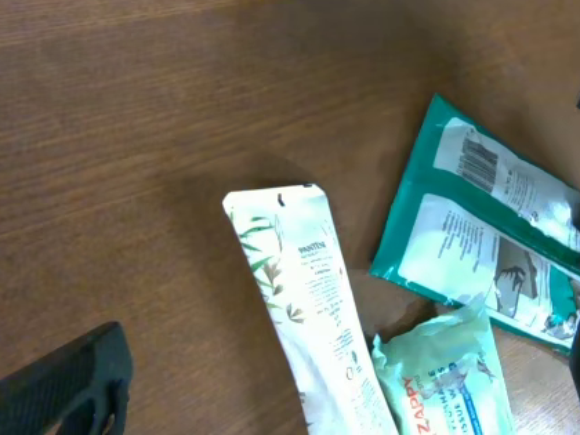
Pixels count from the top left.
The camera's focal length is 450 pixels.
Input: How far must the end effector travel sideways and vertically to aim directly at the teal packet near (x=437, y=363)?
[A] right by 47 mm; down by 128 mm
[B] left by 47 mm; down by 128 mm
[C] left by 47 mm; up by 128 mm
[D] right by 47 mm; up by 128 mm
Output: [A]
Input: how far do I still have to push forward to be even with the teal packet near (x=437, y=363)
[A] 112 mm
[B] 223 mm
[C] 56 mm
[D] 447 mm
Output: [A]
